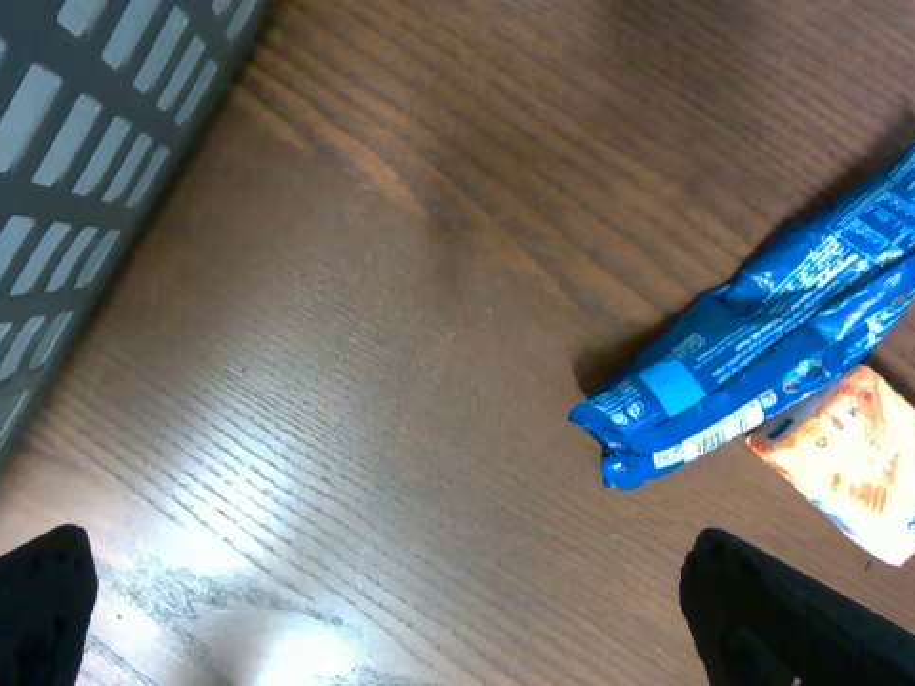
If you want to line up with the orange packet, is it a left or a right move? Tell me briefly.
=> Right, as far as I can tell.
How far ahead of your fingertips is the orange packet, counting only the way the gripper faces (mm)? Tell me briefly.
=> 130 millimetres forward.
